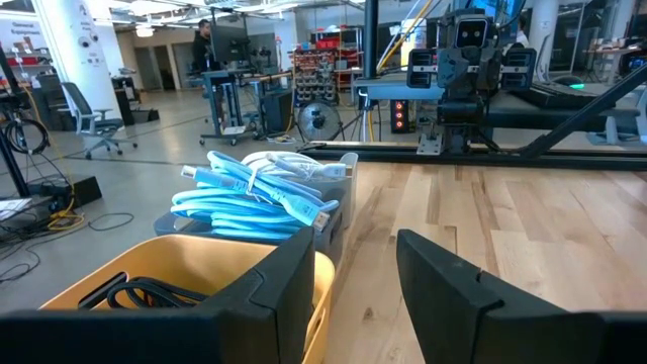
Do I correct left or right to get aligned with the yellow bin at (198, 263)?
left
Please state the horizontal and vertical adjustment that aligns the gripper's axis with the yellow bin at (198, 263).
left: 14.2 centimetres, then down: 13.5 centimetres
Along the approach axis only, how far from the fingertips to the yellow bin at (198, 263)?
19.1 centimetres
